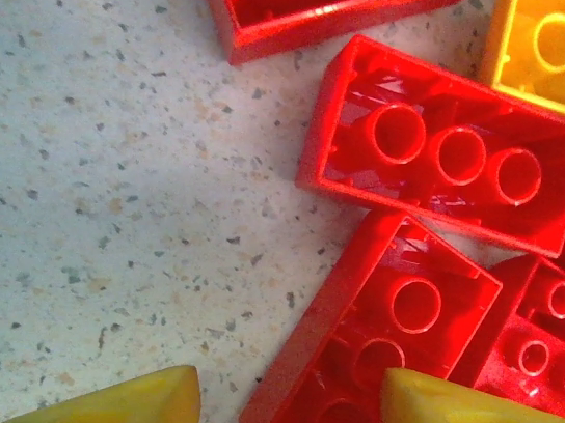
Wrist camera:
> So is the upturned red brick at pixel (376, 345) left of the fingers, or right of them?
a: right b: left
a: right
